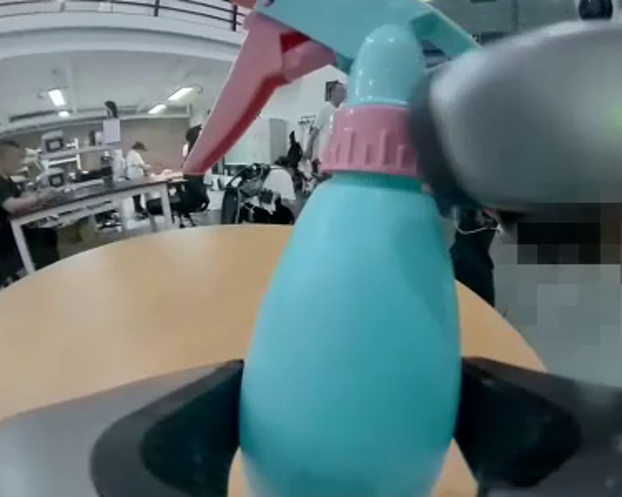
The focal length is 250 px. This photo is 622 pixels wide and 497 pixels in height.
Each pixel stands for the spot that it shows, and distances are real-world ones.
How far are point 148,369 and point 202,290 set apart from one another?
168 mm

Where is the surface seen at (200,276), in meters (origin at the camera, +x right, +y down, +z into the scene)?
(-0.201, 0.051, 0.443)

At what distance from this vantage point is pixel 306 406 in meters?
0.053

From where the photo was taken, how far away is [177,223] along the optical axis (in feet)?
7.432

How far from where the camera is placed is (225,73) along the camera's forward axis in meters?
3.611

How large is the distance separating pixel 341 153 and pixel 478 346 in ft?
1.007

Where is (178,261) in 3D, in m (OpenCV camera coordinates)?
(-0.274, 0.028, 0.498)

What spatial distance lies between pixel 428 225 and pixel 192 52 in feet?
13.407

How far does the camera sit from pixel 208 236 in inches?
24.66

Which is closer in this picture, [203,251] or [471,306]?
[471,306]

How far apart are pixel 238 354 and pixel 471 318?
0.307m

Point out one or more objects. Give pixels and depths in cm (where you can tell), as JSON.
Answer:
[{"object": "pink collar", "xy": [370, 142], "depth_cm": 5.6}, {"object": "pink trigger", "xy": [241, 92]}]

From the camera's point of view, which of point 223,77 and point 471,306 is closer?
point 471,306

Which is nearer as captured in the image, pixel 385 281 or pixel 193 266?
pixel 385 281

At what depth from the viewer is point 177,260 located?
0.506 metres

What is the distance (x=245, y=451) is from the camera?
0.065 m

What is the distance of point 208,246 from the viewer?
567mm

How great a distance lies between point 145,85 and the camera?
3468 millimetres
